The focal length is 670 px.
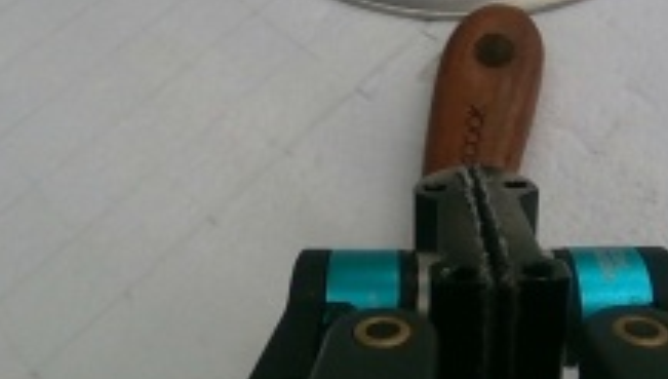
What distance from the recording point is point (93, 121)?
17.1 cm

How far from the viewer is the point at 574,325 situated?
7.4 centimetres

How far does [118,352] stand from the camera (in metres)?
0.140

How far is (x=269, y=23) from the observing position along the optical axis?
6.95 inches

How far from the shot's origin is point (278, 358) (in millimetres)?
74

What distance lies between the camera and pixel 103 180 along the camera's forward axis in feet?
0.532

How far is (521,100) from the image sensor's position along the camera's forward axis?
13.9 cm

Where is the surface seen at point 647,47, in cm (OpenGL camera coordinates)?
(7.5, 3.4, -15.3)

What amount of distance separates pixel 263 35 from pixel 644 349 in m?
0.135

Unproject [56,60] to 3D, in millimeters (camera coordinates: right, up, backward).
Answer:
(-72, 34, -183)

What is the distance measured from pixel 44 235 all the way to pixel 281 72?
0.066 m

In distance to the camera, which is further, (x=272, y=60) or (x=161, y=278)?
(x=272, y=60)

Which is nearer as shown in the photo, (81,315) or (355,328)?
(355,328)

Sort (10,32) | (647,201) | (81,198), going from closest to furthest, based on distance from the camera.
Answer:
(647,201) < (81,198) < (10,32)

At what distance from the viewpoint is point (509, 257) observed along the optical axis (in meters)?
0.076

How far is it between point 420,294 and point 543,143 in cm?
7.8

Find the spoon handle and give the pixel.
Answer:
[481,90]

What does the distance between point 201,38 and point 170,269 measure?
0.064 metres
